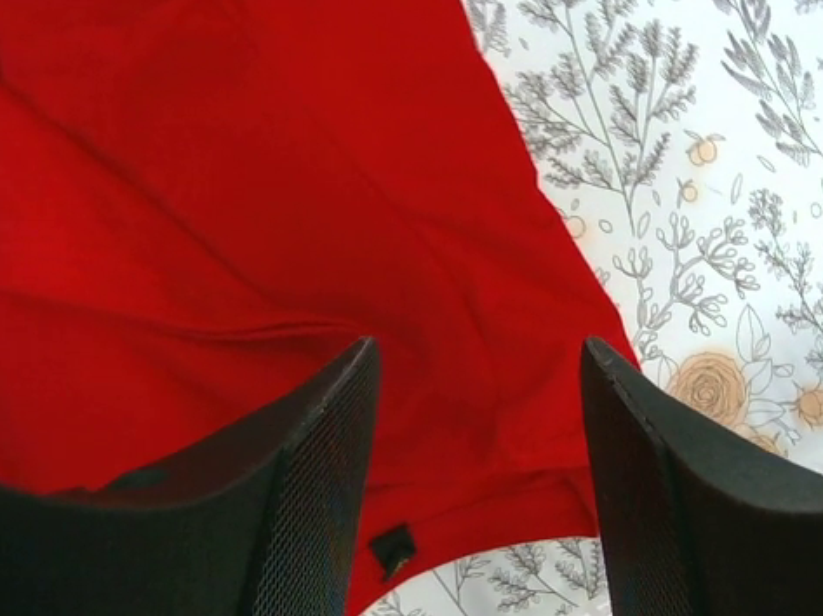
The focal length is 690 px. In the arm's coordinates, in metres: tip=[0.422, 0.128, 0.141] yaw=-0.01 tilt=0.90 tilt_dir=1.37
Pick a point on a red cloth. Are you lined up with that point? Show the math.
Red cloth: at (227, 152)
Spot straight below the gripper: (413, 317)
Offset right in the picture ≈ -0.068 m
Offset up in the picture ≈ 0.059 m
Picture right, in the arm's axes = (cos(yaw), sin(yaw)) = (cos(-0.01), sin(-0.01)) = (1.000, -0.010)
Picture up, in the arm's axes = (-sin(yaw), cos(yaw)) = (0.010, 1.000)
Move = offset right * picture right + offset up * picture up = -0.068 * (1.000, -0.010) + 0.059 * (0.010, 1.000) = (-0.067, 0.060) m
Target = tip + move = (0.422, 0.128) + (-0.067, 0.060) = (0.355, 0.188) m
Length of the move = sqrt((-0.067)^2 + 0.060^2) = 0.090 m
Lined up (within 0.02 m)? 0.090 >= 0.02, so no
